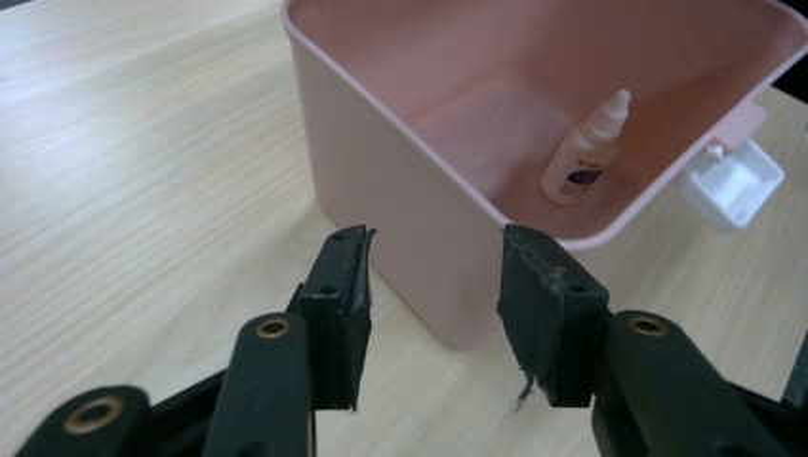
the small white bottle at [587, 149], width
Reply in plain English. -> The physical width of the small white bottle at [587, 149] comes out to 3 centimeters.
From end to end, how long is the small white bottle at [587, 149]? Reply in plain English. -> The object referred to as the small white bottle at [587, 149] is roughly 8 centimeters long.
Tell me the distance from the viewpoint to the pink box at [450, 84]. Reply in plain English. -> From the look of it, the pink box at [450, 84] is 32 centimeters from the camera.
